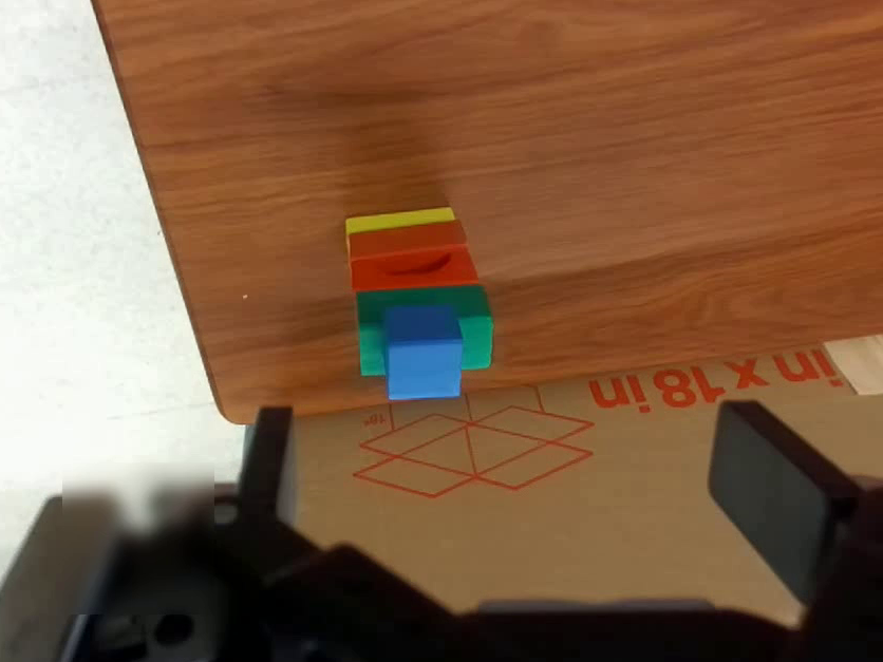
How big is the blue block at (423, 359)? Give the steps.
Actual size ≈ 3.9 cm
Edge pixels: (421, 306), (425, 397)
Size in pixels = √((425 − 421)² + (397 − 306)²) = 91 px
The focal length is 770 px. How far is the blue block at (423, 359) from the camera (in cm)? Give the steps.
Distance = focal length × actual size / size in pixels = 770 × 3.9 / 91 = 33.0 cm
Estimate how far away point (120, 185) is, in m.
1.201
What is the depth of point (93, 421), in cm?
146.9
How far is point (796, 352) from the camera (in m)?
0.511
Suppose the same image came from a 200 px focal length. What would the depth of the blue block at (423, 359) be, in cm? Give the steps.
Distance = focal length × actual size / size in pixels = 200 × 3.9 / 91 = 8.6 cm
